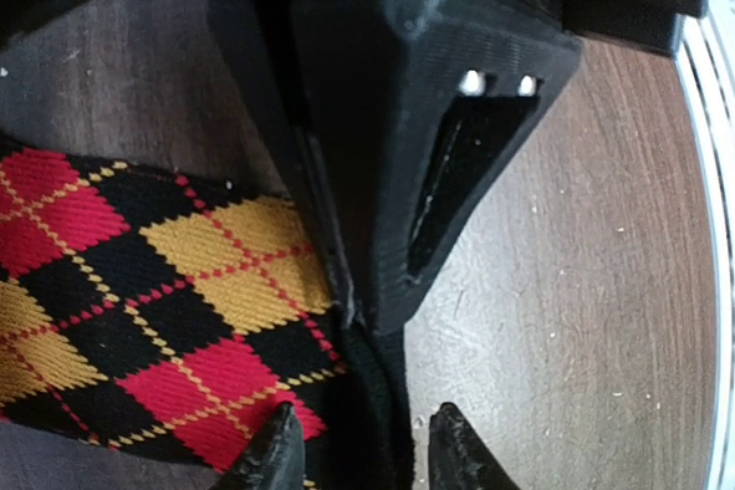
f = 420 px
Prompt: where's the argyle sock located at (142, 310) from the tool tip, lateral vertical and depth
Measure in cm. No need to be exact. Reply in plain English.
Response: The argyle sock is 5cm to the left, 3cm up and 1cm forward.

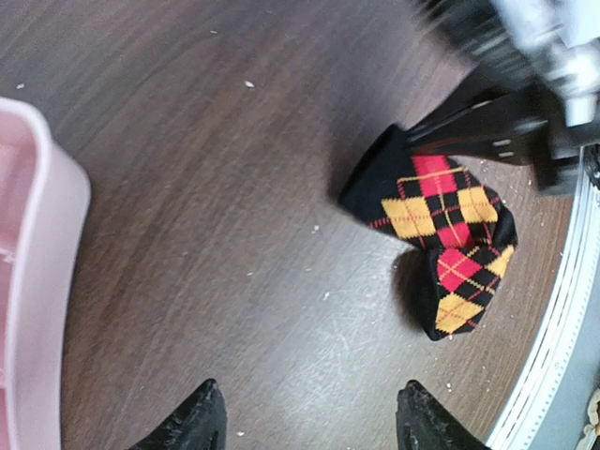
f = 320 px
Prompt: where's the pink tray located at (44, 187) from the tool tip, lateral vertical and depth
Measure in cm. No need to be exact. Reply in plain English.
Response: The pink tray is 11cm to the left, 6cm up and 3cm forward.

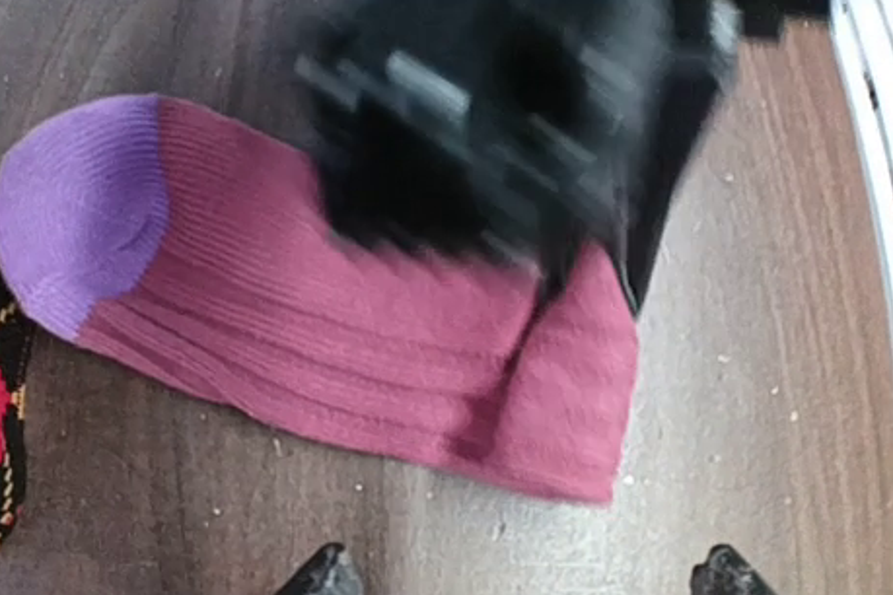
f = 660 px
Prompt: where's the sock located at (160, 232) from the tool tip, lateral vertical and depth
Measure in cm. No need to be exact. Reply in plain English.
Response: The sock located at (160, 232) is 9cm to the left, 3cm up and 7cm forward.

